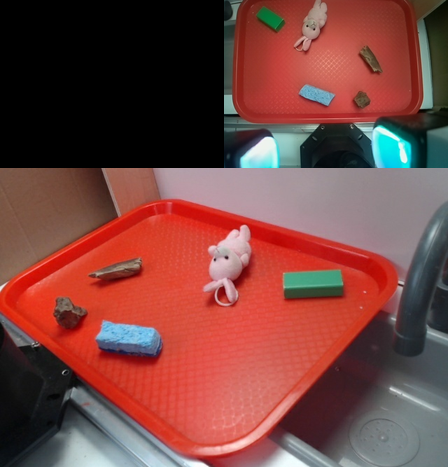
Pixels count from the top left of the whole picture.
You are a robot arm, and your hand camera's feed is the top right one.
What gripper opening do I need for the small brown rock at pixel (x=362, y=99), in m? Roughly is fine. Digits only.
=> 0.03
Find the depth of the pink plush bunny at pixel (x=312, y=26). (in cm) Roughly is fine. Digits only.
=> 26
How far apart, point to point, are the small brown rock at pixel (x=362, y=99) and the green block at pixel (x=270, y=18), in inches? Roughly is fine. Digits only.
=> 10
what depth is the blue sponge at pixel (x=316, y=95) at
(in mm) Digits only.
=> 270
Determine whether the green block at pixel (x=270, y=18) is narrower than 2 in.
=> Yes
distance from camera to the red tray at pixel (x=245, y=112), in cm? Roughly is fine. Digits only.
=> 27
